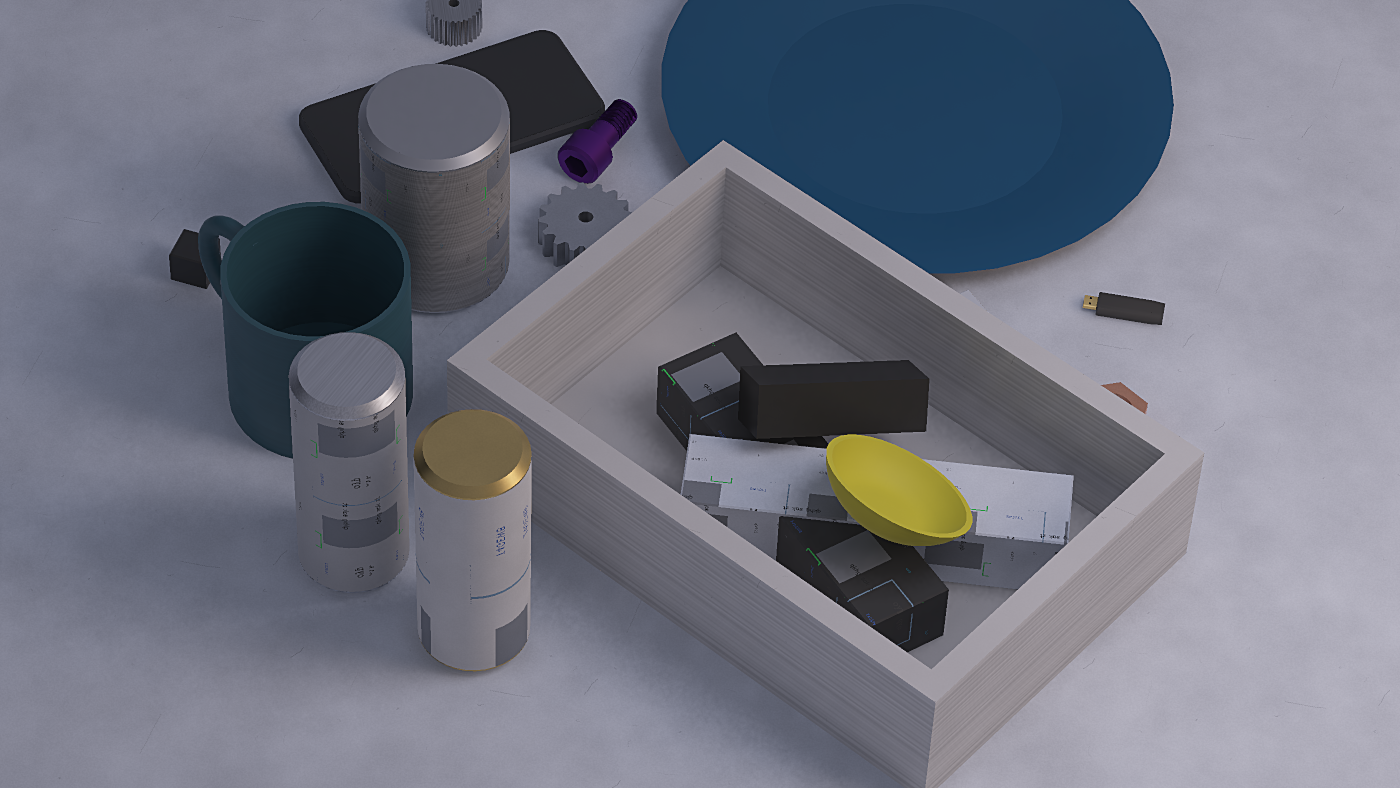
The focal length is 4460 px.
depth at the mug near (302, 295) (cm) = 221
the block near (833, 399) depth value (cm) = 212
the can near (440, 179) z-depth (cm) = 216
